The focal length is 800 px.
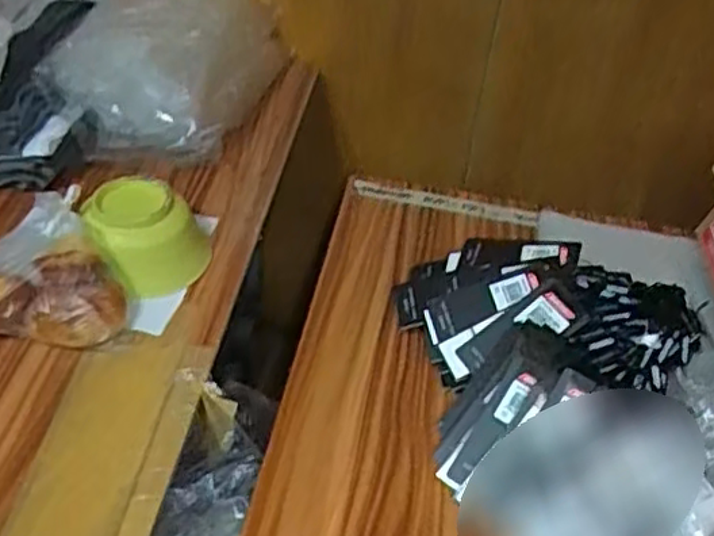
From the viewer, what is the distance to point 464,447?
0.613m

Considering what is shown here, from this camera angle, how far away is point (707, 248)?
81.7 cm

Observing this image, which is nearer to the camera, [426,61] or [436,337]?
[436,337]

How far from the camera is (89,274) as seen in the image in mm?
694

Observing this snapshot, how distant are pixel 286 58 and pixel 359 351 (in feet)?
1.915

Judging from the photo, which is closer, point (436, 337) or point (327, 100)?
point (436, 337)

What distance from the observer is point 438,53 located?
43.04 inches

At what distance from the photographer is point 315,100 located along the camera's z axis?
1.163 m

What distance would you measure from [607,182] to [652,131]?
0.092m

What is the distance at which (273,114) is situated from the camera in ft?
3.270

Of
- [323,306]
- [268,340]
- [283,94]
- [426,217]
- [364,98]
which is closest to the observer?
[323,306]

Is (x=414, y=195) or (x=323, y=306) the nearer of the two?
(x=323, y=306)

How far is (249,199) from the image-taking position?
0.896 meters

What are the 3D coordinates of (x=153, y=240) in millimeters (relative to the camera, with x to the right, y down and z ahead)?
(-187, -25, 737)

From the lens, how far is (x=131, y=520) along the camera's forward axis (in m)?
0.570

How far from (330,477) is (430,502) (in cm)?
8.0

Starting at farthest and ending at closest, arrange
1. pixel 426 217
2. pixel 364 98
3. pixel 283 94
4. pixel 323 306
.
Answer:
pixel 364 98
pixel 283 94
pixel 426 217
pixel 323 306

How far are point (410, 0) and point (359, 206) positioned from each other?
0.352m

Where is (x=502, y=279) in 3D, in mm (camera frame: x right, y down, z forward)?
(129, 10, 712)

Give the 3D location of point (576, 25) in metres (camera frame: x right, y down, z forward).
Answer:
(0.291, -0.321, 1.057)

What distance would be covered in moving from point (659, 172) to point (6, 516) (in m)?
0.946

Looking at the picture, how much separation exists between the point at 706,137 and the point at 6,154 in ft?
2.952

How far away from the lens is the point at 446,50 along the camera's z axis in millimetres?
1088
